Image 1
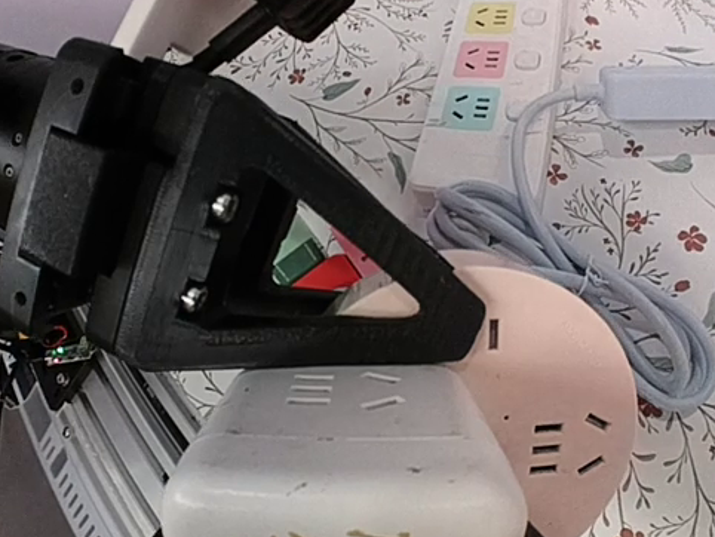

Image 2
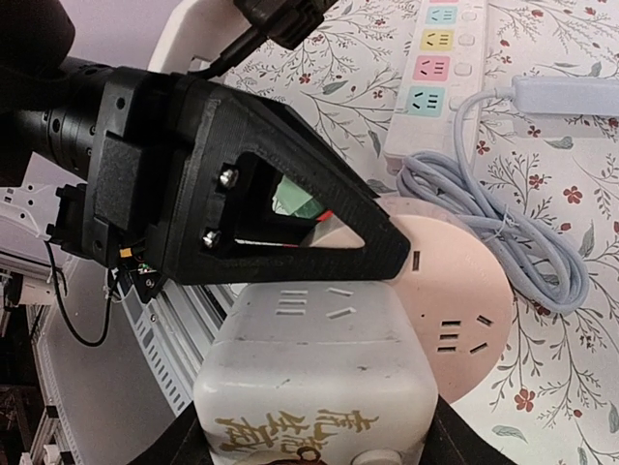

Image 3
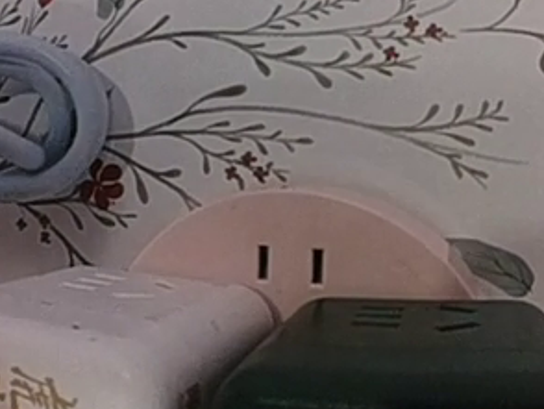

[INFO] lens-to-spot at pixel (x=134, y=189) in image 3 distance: 186 millimetres
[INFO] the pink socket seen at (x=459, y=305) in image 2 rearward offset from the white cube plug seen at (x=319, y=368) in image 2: 48 millimetres
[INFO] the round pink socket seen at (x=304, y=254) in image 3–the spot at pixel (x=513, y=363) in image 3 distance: 69 millimetres
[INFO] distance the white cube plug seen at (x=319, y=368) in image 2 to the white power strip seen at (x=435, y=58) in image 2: 312 millimetres
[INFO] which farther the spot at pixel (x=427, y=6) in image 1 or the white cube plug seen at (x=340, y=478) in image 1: the spot at pixel (x=427, y=6) in image 1
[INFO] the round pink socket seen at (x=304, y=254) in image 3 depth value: 143 millimetres
